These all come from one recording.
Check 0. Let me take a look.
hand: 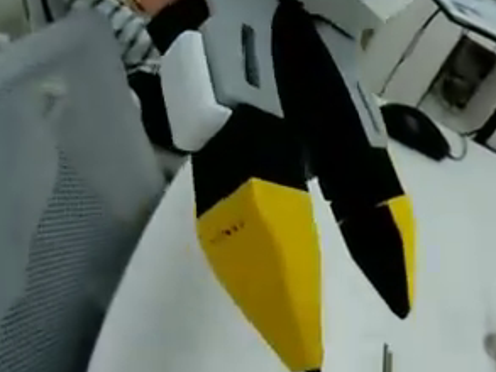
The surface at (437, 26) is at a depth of 134.2 cm.
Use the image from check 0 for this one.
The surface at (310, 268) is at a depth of 8.3 cm.
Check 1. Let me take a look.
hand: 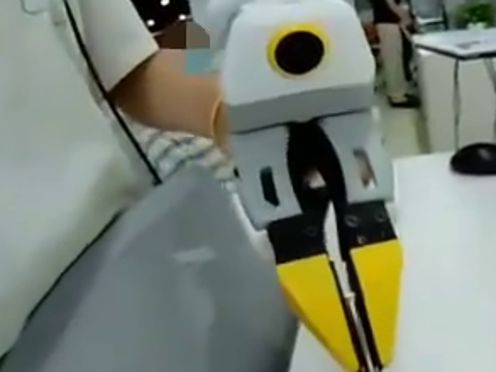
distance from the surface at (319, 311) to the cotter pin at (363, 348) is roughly 2.1 cm
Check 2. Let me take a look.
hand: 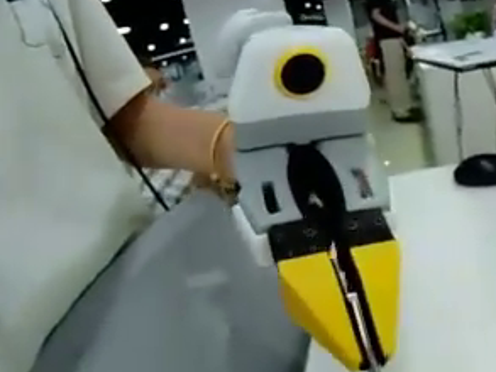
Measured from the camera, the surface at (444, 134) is 192.6 cm away.
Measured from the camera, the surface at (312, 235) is 14.6 cm away.
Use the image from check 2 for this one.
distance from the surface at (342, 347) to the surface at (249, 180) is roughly 9.7 cm
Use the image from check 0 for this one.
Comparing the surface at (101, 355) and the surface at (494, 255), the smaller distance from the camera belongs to the surface at (101, 355).
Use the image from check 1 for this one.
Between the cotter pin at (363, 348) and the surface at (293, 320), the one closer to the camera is the cotter pin at (363, 348).
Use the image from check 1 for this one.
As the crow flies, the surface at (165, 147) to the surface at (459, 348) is 79.3 cm.
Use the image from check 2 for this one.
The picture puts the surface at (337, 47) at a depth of 16.6 cm.
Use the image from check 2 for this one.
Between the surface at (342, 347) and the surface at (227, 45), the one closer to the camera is the surface at (342, 347).
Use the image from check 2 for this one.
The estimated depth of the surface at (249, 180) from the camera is 18.1 cm.
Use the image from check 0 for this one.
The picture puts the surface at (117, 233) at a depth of 26.7 cm.
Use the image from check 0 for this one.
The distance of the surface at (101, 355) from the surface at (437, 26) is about 166.8 cm.
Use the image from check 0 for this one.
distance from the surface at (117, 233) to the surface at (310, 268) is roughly 21.9 cm
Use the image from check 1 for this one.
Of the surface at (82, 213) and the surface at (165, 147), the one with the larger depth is the surface at (165, 147).
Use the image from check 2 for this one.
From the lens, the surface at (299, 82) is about 17.4 cm away.
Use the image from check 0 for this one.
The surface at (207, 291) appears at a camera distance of 24.8 cm.
